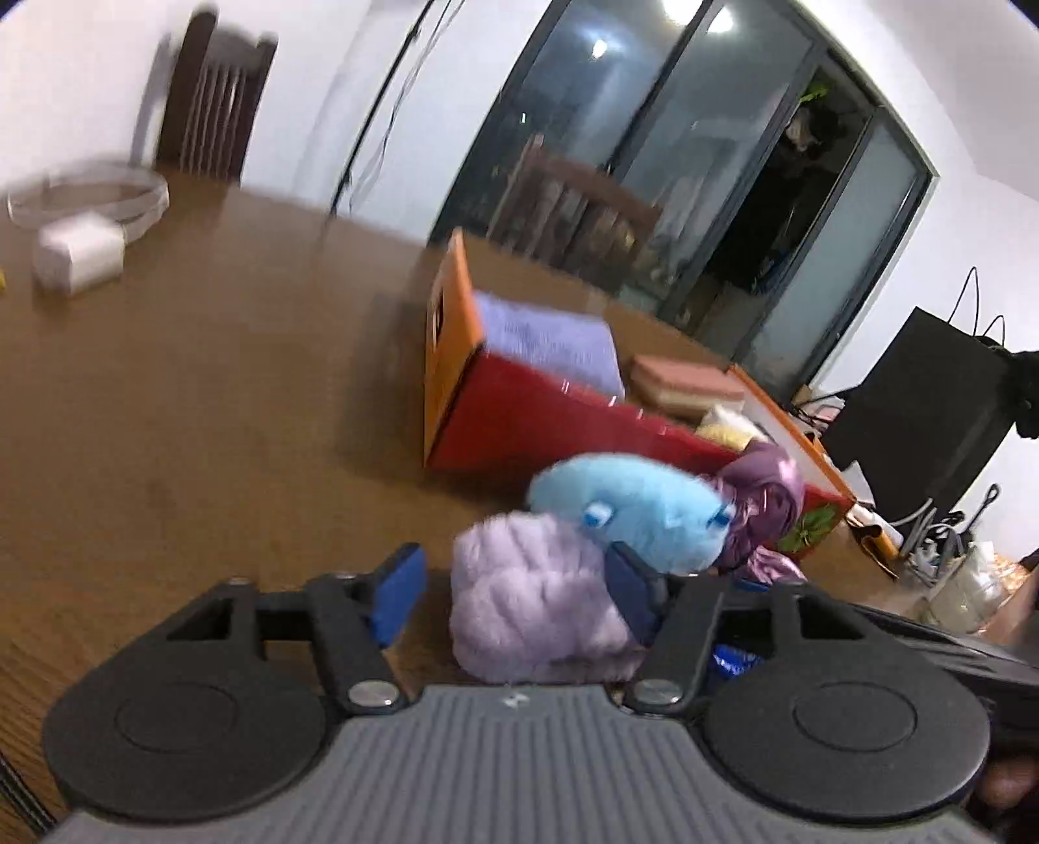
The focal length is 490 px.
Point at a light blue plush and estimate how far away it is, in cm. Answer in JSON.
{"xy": [669, 514], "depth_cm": 16.9}
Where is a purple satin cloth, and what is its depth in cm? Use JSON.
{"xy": [763, 482], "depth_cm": 21.1}
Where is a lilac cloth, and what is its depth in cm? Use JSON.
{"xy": [571, 347], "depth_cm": 37.1}
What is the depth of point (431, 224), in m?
1.776
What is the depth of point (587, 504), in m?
0.176
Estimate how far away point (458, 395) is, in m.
0.209
